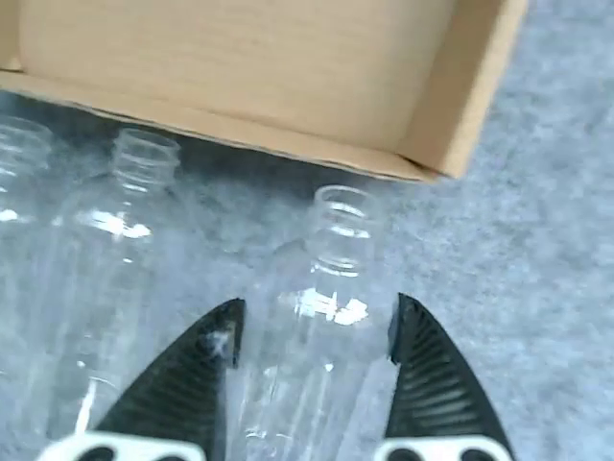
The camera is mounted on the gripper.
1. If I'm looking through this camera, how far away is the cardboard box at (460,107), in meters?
Around 0.113 meters.
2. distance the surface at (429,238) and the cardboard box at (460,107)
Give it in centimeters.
Around 6.0 centimeters.
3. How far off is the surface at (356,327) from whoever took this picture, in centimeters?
Around 17.3 centimeters.
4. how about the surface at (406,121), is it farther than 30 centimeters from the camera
No.
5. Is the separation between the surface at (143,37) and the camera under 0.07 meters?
No.
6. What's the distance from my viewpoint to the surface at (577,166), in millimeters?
Around 153 millimeters.
